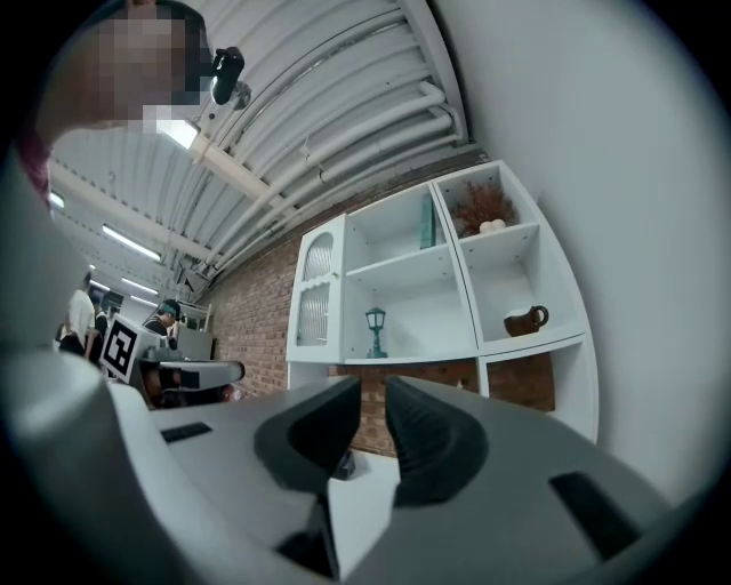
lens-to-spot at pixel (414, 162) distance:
1.16 m
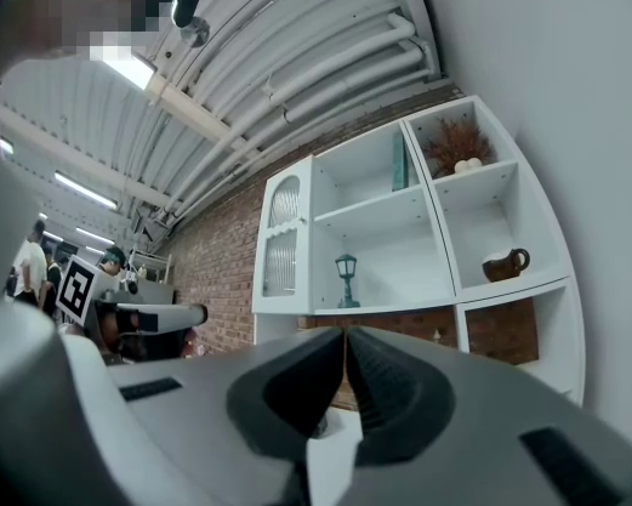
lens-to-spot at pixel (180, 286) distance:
2.25 m
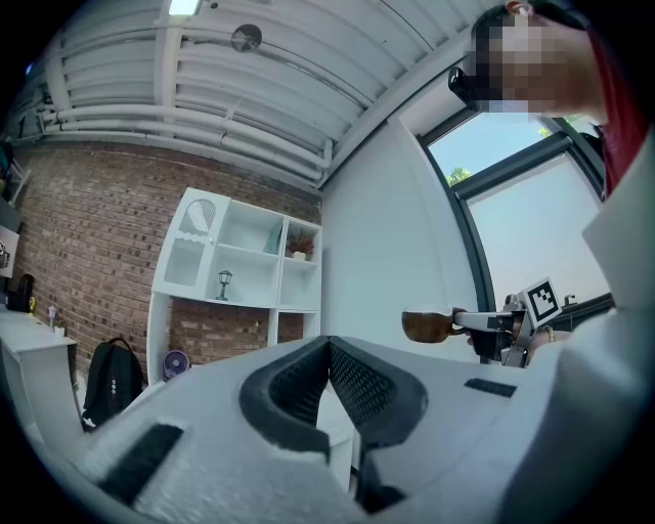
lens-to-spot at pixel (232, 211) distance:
0.98 m
